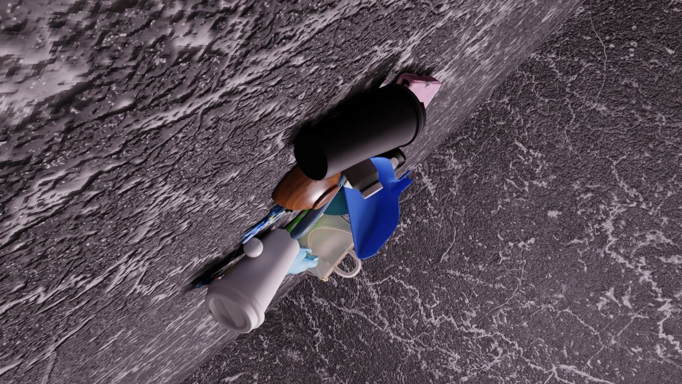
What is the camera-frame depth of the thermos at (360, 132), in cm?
75.6
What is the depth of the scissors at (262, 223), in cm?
97.8
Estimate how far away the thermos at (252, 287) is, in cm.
104.3
